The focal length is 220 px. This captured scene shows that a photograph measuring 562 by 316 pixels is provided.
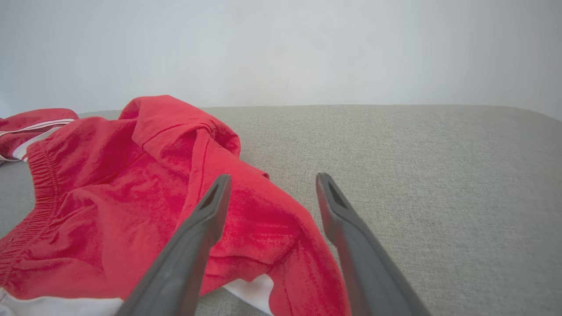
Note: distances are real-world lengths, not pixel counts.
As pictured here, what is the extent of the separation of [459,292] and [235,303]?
0.143 meters

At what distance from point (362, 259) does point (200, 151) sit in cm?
14.5

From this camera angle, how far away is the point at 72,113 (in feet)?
1.263

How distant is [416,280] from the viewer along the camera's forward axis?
138 millimetres

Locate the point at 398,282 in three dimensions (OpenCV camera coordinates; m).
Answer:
(0.032, 0.030, 0.059)

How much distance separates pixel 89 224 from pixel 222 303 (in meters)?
0.131

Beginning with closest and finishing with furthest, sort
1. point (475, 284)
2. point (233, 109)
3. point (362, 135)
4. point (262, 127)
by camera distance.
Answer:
point (475, 284) → point (362, 135) → point (262, 127) → point (233, 109)

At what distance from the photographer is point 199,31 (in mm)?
506

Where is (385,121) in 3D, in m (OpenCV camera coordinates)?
(0.150, -0.078, 0.309)

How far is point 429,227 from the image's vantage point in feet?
0.541

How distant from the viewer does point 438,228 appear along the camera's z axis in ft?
0.537

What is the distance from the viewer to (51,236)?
0.534ft

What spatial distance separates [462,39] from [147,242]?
627mm

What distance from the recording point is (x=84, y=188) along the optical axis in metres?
0.193

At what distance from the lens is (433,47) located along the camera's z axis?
43.3cm

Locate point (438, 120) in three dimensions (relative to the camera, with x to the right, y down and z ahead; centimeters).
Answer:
(22.4, -7.8, 30.2)

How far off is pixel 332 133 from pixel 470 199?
0.537ft

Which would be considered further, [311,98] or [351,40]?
[311,98]

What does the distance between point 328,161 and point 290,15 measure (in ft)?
1.300

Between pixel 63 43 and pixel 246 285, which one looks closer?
pixel 246 285

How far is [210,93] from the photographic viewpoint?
1.948 feet

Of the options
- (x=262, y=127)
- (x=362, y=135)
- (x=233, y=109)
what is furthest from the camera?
(x=233, y=109)

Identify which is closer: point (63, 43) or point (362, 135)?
point (362, 135)
